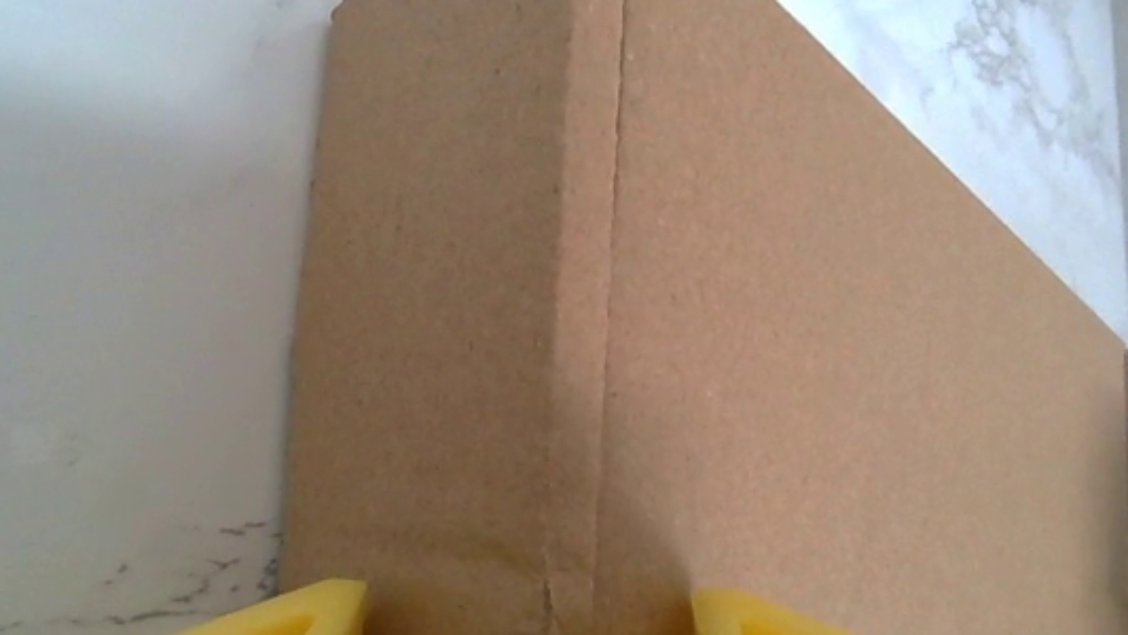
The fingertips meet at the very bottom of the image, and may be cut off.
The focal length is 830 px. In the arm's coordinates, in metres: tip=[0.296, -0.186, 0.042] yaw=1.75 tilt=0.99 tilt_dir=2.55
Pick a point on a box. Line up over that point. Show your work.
Box: at (839, 356)
Going straight down, the gripper lands at: (526, 631)
Gap right in the picture ≈ 0.045 m
Gap up in the picture ≈ 0.035 m
Picture right, in the arm's axes = (cos(yaw), sin(yaw)) = (cos(1.75), sin(1.75)) = (-0.178, 0.984)
Picture up, in the arm's axes = (-sin(yaw), cos(yaw)) = (-0.984, -0.178)
Move = gap right × picture right + gap up × picture up = 0.045 × (-0.178, 0.984) + 0.035 × (-0.984, -0.178) = (-0.042, 0.038) m
New position = tip + move = (0.296, -0.186) + (-0.042, 0.038) = (0.254, -0.148) m
Distance to move = √((-0.042)² + 0.038²) = 0.057 m
Lined up already (within 0.02 m)? 0.057 ≥ 0.02, so no
